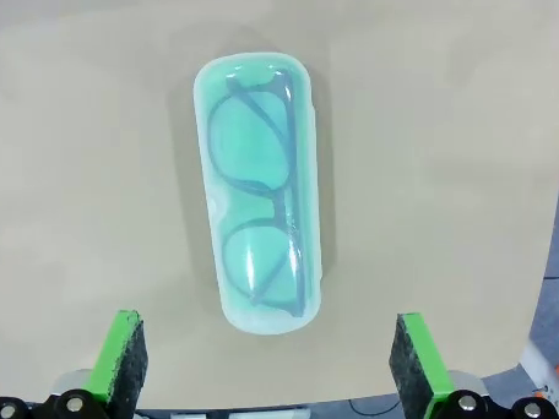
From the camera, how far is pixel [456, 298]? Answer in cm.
Roughly 29.6 centimeters from the viewpoint.
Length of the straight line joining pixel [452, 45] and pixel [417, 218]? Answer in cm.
I'd say 11.0 centimeters.
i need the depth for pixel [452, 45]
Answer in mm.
Its depth is about 236 millimeters.
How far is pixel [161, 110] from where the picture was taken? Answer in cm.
Roughly 24.4 centimeters.
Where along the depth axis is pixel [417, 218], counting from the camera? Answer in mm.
Around 273 millimeters.
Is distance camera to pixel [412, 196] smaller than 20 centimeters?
No.
